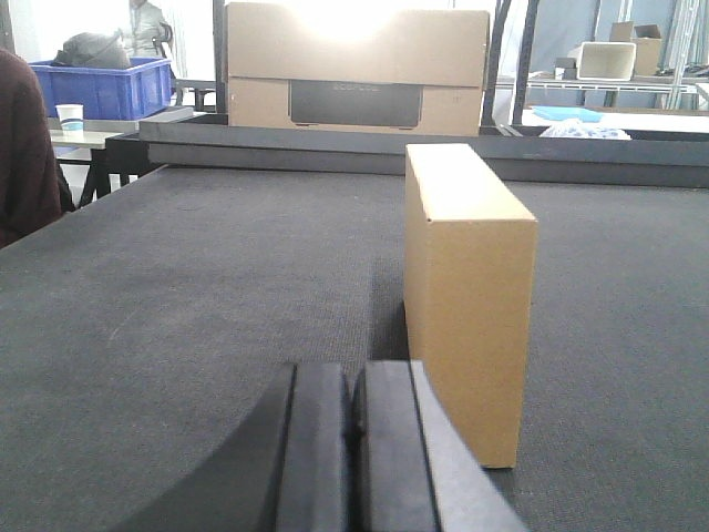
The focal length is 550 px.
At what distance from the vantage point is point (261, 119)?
1.058 metres

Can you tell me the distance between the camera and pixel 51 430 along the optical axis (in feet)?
1.134

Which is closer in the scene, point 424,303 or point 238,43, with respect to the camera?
point 424,303

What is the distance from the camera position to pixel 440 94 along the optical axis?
102.2cm

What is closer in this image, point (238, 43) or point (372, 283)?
point (372, 283)

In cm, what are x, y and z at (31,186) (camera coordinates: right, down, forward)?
(-57.4, -10.6, 103.1)

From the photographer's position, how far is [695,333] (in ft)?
1.581

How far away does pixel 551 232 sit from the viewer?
74.3cm

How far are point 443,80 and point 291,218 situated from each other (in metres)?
0.439

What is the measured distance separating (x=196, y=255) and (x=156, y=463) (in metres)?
0.343

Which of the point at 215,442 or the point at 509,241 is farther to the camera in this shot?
the point at 215,442

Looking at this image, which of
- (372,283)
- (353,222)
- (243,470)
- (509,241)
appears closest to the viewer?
(243,470)

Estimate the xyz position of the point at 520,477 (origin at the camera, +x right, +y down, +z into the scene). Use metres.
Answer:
(0.101, 0.132, 0.312)

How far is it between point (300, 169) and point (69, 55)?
3.457ft

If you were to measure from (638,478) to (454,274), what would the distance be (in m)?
0.164

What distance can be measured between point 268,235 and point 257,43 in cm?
47.7

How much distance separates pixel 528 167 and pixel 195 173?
627 millimetres

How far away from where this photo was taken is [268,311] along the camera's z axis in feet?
1.644

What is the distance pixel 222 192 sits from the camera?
3.000 ft

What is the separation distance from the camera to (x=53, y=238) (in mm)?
691

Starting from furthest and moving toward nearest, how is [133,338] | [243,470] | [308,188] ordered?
[308,188] > [133,338] > [243,470]

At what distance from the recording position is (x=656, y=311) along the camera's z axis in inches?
20.49

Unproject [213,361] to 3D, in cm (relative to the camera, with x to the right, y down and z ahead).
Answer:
(-9.7, 9.0, 42.1)
